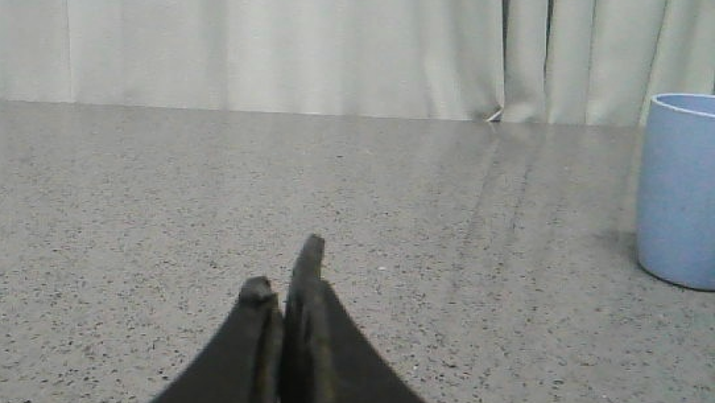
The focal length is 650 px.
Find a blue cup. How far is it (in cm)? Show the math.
Location: (676, 206)
Edges: (676, 94), (676, 283)
Apparent size = 283 − 94 = 189 px
Actual size ≈ 11.7 cm
Distance = focal length × actual size / apparent size = 650 × 11.7 / 189 = 40.2 cm
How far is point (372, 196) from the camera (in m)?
0.52
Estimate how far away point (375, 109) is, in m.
0.80
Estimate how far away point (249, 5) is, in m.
0.75
